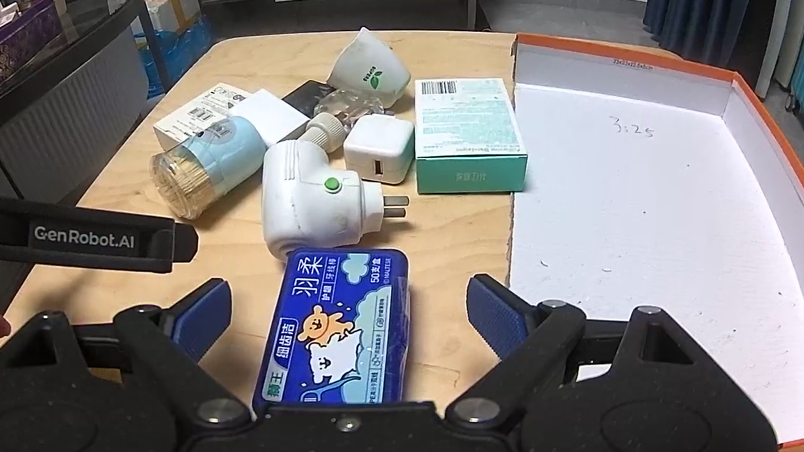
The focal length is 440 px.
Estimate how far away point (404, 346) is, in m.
0.169
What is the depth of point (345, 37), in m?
0.483
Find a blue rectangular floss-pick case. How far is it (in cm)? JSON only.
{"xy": [340, 330], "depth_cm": 17.3}
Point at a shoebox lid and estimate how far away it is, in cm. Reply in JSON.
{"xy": [641, 213], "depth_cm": 23.7}
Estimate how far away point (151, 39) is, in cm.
76.7
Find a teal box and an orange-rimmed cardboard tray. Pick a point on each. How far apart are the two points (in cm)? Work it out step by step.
Teal box: pixel (470, 136), depth ~ 26.5 cm
Orange-rimmed cardboard tray: pixel (635, 130), depth ~ 29.8 cm
Gap in the image plane ~ 15.6 cm
Depth gap = 29.8 - 26.5 = 3.3 cm
Straight-line distance = sqrt(gap in the image plane**2 + depth gap**2) = sqrt(15.6**2 + 3.3**2) = 15.9 cm
